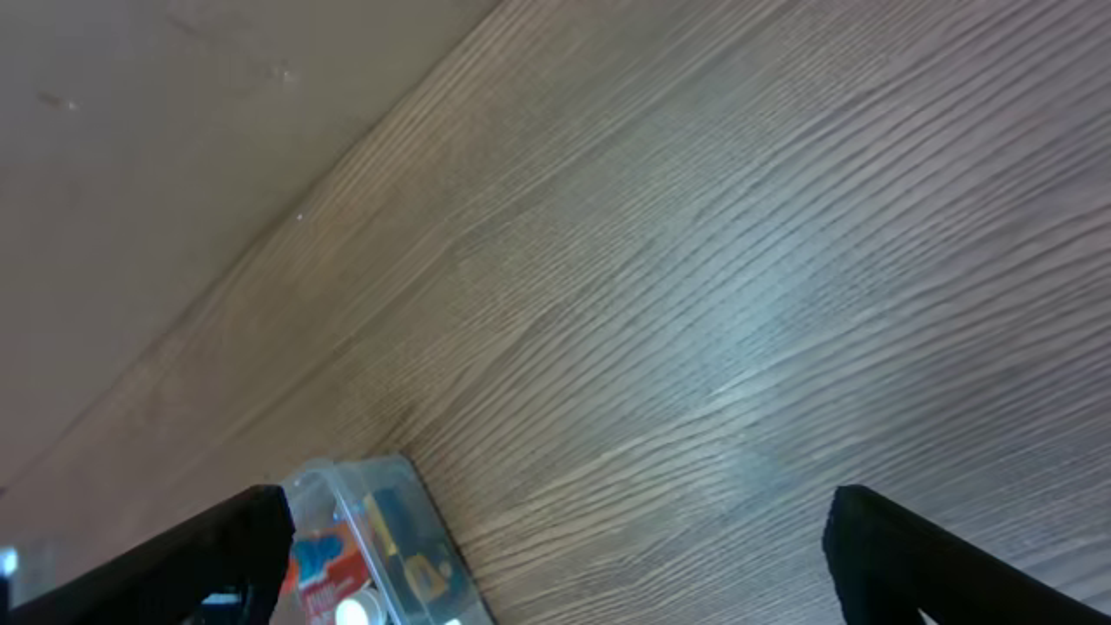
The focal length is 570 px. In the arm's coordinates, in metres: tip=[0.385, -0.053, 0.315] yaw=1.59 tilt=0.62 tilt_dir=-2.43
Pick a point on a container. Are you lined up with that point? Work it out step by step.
Container: at (365, 493)
Spot straight below the gripper: (746, 377)
Error right in the image ≈ -0.292 m
Error up in the image ≈ -0.103 m
Image right, in the arm's axes = (cos(yaw), sin(yaw)) = (cos(1.59), sin(1.59)) = (-0.019, 1.000)
Image up, in the arm's axes = (-sin(yaw), cos(yaw)) = (-1.000, -0.019)
Move = error right × image right + error up × image up = -0.292 × (-0.019, 1.000) + (-0.103) × (-1.000, -0.019) = (0.109, -0.290) m
Target = tip + move = (0.385, -0.053) + (0.109, -0.290) = (0.494, -0.343) m
Length of the move = √(0.109² + (-0.290)²) = 0.310 m
Lined up (within 0.02 m)? 0.310 ≥ 0.02, so no
